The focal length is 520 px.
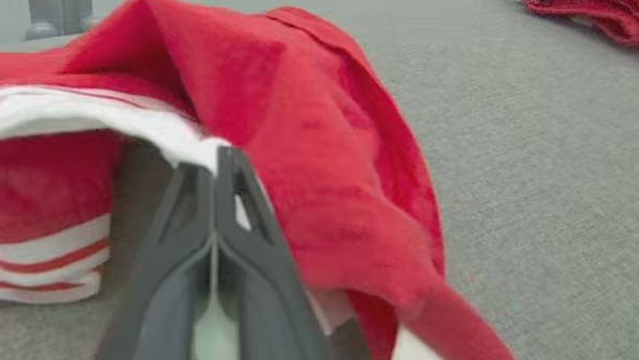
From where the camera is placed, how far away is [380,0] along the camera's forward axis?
1.531ft

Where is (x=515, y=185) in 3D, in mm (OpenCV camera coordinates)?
(92, 2, 278)

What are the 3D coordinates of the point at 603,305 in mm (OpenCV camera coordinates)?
(108, 48, 233)

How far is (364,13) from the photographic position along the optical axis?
1.416 ft

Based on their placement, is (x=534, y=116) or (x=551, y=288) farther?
(x=534, y=116)

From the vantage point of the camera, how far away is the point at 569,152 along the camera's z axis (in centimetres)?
31.3

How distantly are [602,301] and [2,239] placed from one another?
22.6cm

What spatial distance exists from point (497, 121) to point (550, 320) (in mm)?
134

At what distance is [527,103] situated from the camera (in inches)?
13.66

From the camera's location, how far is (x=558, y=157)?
307mm

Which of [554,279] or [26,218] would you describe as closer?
[26,218]

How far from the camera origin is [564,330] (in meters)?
0.218

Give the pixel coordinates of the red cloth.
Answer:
(261, 79)

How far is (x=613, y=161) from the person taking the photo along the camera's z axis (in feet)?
1.041

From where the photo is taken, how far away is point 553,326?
218 millimetres

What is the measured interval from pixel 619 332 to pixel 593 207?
0.073 m

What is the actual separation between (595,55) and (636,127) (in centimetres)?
10.3

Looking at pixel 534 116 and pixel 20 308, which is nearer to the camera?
pixel 20 308
